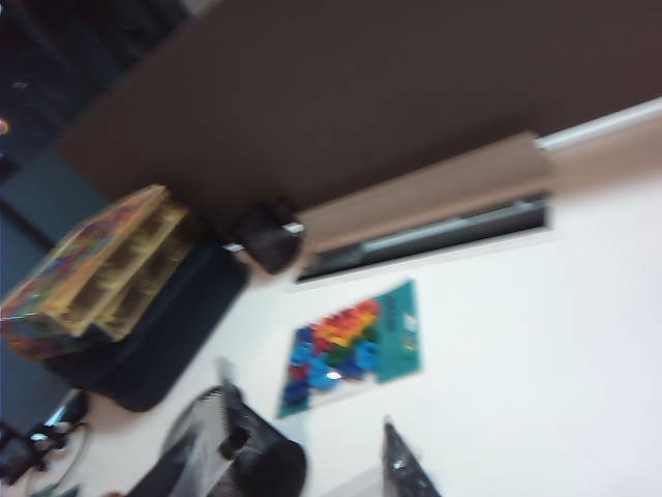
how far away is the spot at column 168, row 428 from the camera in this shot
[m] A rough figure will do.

0.62 metres

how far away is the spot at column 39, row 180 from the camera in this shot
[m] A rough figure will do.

3.16 metres

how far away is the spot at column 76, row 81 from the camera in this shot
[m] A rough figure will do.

3.35 metres

